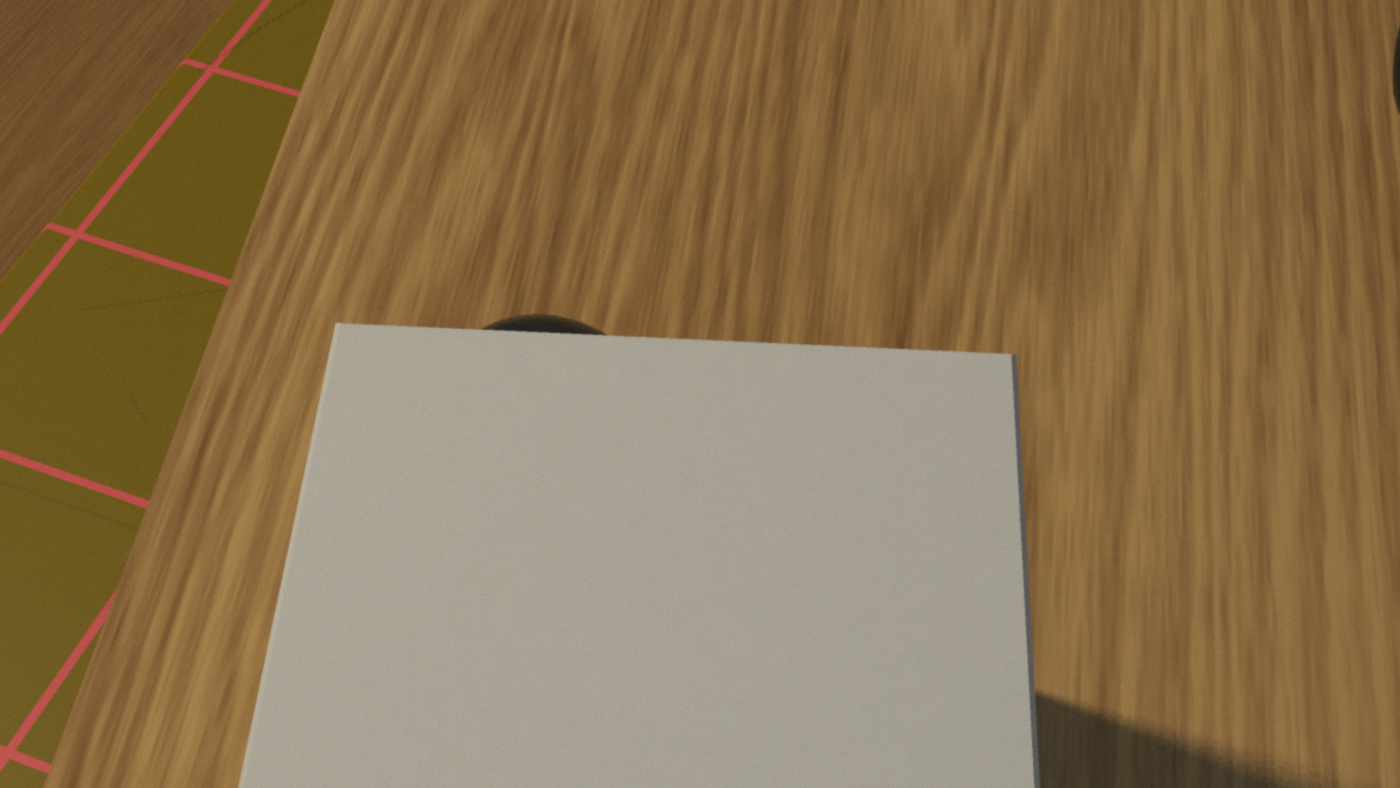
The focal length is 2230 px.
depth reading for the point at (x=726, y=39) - 46 cm
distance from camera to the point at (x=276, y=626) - 27 cm
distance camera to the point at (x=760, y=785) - 26 cm
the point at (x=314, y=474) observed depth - 29 cm
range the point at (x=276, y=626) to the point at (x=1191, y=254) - 21 cm
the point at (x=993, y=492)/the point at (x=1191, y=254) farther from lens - the point at (x=1191, y=254)
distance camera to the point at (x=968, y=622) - 27 cm
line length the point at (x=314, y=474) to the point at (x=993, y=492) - 9 cm
